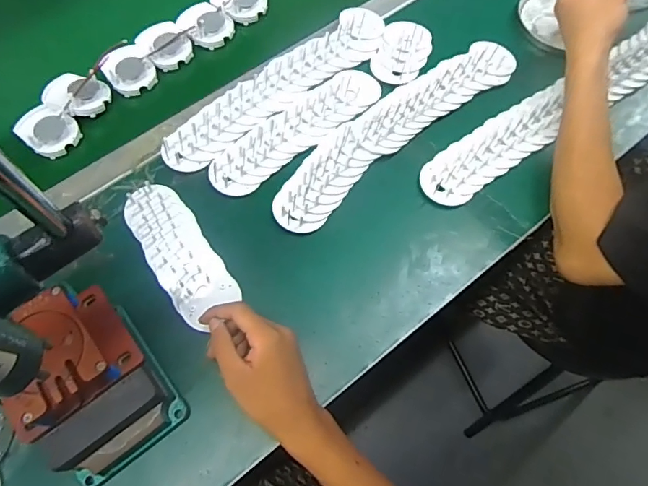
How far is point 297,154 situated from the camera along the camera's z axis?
547 millimetres

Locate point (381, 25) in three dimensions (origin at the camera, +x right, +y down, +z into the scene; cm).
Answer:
(7.6, -29.6, 63.3)

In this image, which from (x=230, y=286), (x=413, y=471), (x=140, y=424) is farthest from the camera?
(x=413, y=471)

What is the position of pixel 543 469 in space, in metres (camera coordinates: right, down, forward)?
(0.522, 0.542, 1.114)

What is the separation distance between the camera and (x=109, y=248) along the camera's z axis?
0.492 meters

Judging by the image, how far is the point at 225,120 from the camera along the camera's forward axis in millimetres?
551

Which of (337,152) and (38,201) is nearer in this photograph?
(38,201)

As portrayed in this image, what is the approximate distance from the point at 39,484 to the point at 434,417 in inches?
35.78

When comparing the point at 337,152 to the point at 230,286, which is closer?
the point at 230,286

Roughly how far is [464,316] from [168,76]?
2.766 ft

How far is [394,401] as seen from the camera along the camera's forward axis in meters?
1.108

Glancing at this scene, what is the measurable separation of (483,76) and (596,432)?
0.982 meters

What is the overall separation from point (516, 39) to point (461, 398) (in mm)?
805

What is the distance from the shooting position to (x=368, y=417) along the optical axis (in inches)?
43.10

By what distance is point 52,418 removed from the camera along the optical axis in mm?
341

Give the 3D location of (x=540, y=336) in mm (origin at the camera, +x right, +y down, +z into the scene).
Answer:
(347, 152, 760)

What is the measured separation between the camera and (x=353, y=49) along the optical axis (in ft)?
2.004

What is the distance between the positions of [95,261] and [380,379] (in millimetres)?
793

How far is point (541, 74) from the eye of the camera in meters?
0.626

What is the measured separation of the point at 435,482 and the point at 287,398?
2.888ft

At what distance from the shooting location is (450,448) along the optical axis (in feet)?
3.610

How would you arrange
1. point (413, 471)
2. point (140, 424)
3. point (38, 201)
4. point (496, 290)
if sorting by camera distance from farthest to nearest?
point (413, 471), point (496, 290), point (140, 424), point (38, 201)

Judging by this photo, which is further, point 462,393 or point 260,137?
point 462,393
